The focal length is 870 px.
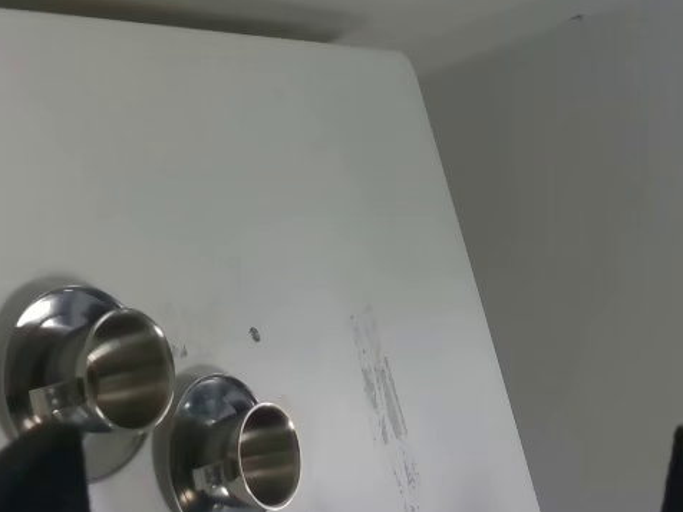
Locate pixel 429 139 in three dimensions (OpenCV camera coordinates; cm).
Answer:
(9.7, -12.8, 95.4)

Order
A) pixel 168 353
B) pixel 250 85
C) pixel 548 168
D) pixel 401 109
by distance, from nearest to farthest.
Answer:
pixel 168 353 < pixel 250 85 < pixel 401 109 < pixel 548 168

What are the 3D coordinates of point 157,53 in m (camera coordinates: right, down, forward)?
(-0.119, -0.131, 0.566)

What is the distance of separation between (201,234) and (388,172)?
0.309 meters

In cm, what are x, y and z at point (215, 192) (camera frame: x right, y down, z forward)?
(-8.5, -4.3, 58.7)

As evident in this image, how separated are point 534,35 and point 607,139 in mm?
214

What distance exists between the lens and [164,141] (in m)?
0.553

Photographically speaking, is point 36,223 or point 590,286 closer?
point 36,223

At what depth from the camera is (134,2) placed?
67.8 centimetres

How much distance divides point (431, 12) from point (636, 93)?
538 millimetres

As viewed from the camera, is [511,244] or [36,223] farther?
[511,244]

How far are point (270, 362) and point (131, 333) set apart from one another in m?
0.173

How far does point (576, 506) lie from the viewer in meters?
1.569

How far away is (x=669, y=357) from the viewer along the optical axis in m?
1.476

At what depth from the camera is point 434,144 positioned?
0.962 m

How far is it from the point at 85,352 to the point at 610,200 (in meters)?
1.217

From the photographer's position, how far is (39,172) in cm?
45.9

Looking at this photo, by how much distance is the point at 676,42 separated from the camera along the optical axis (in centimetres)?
138.4

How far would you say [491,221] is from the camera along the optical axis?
1560 millimetres

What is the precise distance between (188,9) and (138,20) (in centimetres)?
4.4

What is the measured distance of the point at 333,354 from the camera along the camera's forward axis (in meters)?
0.673

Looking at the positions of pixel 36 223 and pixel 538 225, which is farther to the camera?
pixel 538 225

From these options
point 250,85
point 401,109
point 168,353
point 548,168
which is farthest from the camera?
point 548,168
